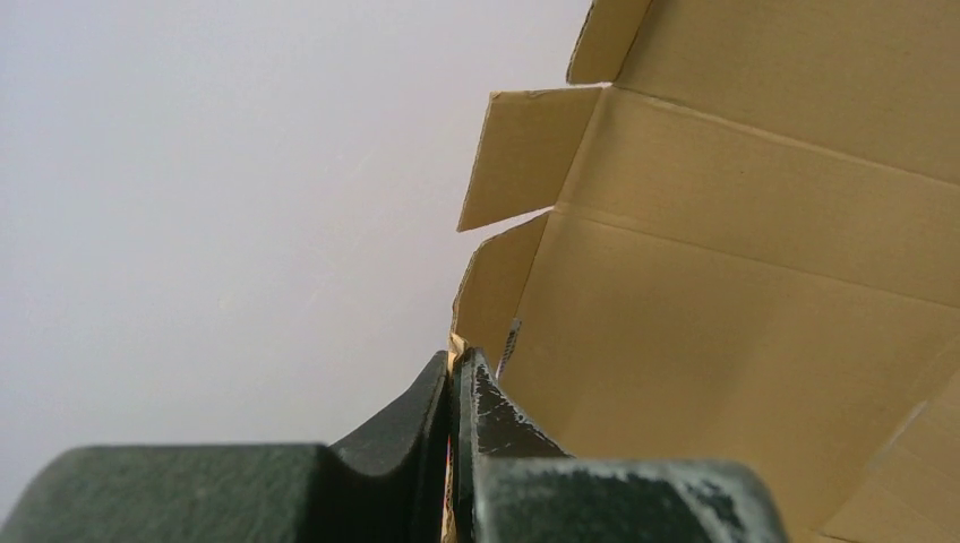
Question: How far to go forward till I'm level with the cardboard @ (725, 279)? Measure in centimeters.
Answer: ~7.4 centimeters

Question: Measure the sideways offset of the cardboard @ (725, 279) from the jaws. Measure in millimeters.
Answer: 123 millimeters right

